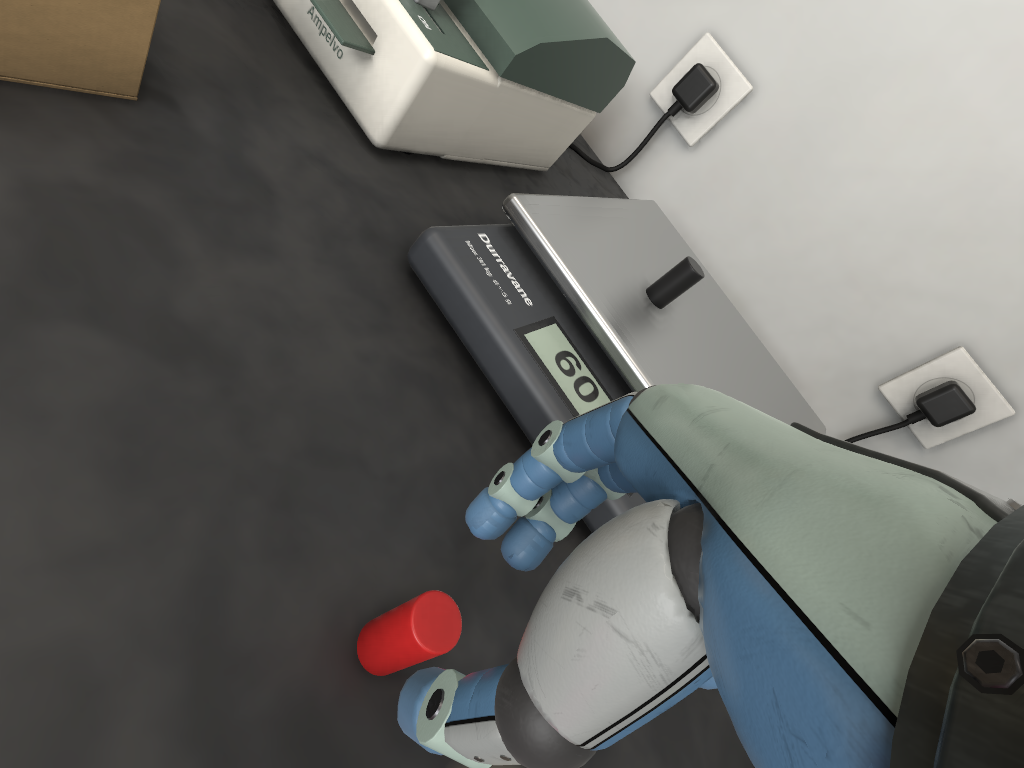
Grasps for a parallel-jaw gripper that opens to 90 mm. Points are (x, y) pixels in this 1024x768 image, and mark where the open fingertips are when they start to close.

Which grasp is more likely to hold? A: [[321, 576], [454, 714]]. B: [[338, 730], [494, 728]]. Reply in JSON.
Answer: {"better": "A", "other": "slips"}

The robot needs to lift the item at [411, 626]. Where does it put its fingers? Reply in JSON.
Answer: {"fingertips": [[374, 581], [411, 705]]}

